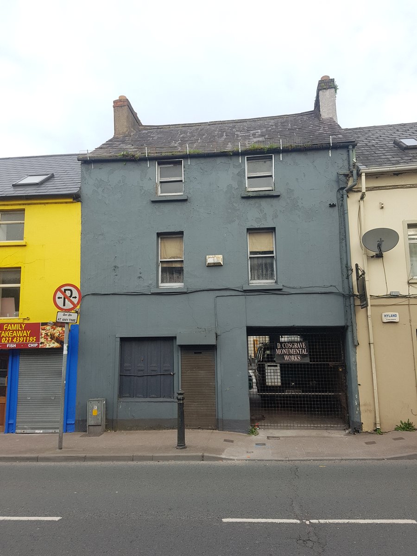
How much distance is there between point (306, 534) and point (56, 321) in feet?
22.5

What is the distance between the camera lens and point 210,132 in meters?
13.6

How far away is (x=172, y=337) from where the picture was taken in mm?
10953

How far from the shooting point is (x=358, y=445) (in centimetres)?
901

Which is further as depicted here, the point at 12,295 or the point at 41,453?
the point at 12,295

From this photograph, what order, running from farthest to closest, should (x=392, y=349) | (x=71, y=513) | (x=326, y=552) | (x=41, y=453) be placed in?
(x=392, y=349) → (x=41, y=453) → (x=71, y=513) → (x=326, y=552)

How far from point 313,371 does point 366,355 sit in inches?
58.0

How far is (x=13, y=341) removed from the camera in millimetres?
10977

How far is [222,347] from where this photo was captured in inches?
424

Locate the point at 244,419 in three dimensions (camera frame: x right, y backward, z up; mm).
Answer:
(969, -10359, -3769)

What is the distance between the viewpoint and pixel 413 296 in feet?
34.1

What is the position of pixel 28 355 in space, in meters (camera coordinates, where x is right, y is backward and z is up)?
(-5.21, -11.25, -2.24)

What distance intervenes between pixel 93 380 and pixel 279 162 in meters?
8.25

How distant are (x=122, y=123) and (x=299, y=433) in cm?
1138

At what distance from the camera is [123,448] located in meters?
8.83

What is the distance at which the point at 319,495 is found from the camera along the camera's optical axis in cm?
593

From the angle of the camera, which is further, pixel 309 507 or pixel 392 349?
pixel 392 349

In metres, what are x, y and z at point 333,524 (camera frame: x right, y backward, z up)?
(1.59, -4.94, -3.13)

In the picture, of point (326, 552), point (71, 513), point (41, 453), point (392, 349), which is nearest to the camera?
point (326, 552)

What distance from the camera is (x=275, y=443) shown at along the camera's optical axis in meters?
9.32

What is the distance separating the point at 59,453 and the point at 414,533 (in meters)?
6.97

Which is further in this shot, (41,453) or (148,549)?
(41,453)

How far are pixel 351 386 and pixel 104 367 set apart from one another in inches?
266
